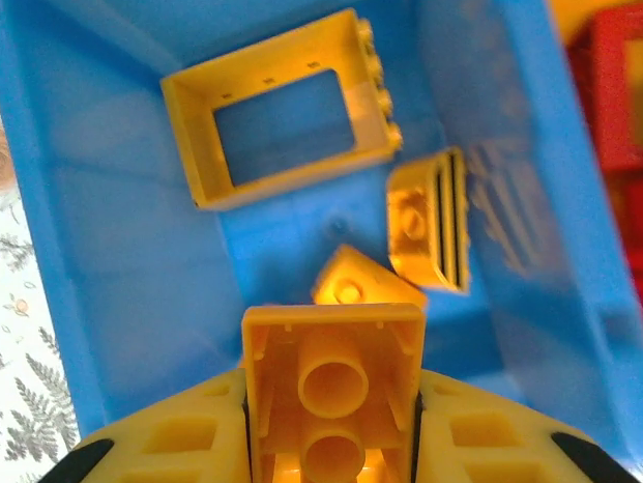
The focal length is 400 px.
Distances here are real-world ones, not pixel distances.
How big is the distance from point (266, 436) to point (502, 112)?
10.3cm

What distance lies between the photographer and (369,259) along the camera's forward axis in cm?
19.6

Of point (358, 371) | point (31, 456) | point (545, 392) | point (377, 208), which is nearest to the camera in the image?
point (358, 371)

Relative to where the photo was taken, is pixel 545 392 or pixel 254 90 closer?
pixel 545 392

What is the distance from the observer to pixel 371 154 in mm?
185

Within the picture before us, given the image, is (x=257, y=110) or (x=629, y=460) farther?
(x=257, y=110)

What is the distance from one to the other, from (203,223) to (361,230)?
8.1 centimetres

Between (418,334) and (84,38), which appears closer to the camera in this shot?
(418,334)

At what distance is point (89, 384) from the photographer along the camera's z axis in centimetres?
11.7

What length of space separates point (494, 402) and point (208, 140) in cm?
18.5

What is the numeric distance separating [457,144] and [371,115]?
1.81 inches

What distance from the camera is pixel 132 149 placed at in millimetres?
163

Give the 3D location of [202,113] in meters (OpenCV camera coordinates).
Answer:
(-0.062, -0.067, 0.211)

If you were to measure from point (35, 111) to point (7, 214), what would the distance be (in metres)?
0.174

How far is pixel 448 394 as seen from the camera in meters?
0.076

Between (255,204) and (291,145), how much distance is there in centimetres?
3.7

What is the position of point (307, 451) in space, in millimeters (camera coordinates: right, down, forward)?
(-3, 38, 72)

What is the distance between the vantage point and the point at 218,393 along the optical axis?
79mm

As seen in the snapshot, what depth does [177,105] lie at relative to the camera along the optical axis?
7.61 inches

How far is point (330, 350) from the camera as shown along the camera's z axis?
6.8 centimetres

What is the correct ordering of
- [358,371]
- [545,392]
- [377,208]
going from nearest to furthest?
1. [358,371]
2. [545,392]
3. [377,208]

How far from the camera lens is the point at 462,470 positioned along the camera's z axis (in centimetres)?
5.5

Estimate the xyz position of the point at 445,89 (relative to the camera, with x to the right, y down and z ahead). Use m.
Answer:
(0.053, -0.065, 0.172)
